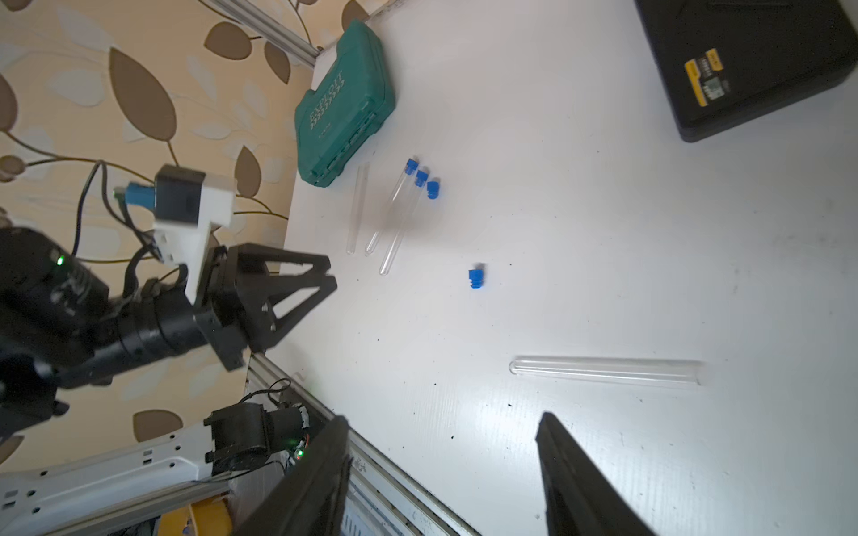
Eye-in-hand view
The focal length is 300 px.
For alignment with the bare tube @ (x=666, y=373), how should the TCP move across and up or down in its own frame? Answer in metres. Right: 0.179 metres, down: 0.090 metres.
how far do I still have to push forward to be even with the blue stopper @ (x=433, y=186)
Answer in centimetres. 35.4 centimetres.
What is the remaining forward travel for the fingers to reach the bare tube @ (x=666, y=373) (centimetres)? 11.3 centimetres.
